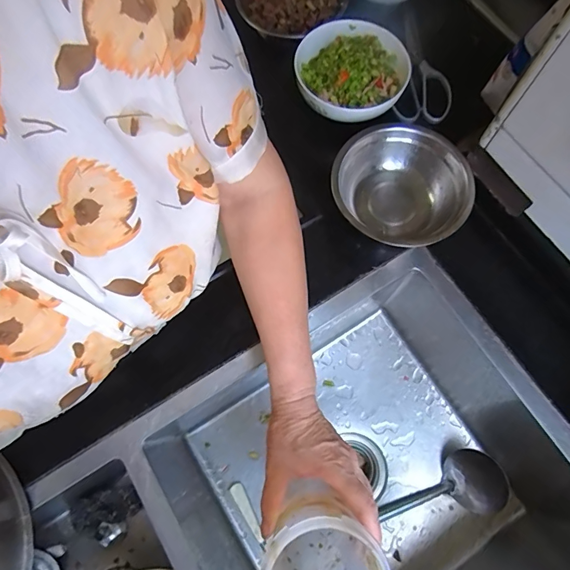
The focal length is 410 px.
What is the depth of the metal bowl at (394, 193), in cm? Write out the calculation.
Endpoints: (330, 185), (475, 185)
Physical size ≈ 18.3 cm
Size in pixels = 475 - 330 = 145 px
Depth = focal length × physical size / size in pixels = 410 × 18.3 / 145 = 51.7 cm
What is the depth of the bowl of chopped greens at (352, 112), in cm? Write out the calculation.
Endpoints: (294, 70), (412, 70)
Physical size ≈ 16.4 cm
Size in pixels = 412 - 294 = 118 px
Depth = focal length × physical size / size in pixels = 410 × 16.4 / 118 = 57.0 cm
